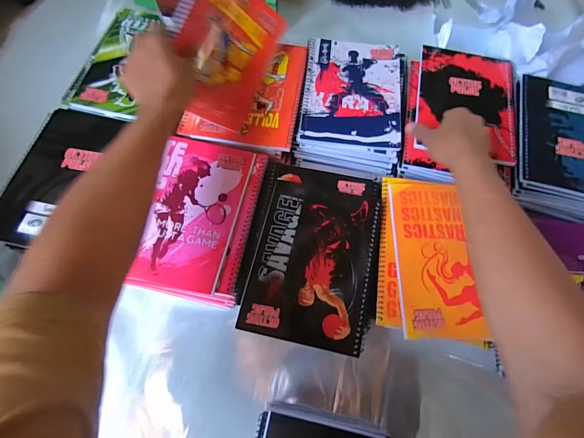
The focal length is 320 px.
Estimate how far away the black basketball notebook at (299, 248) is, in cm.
40.7
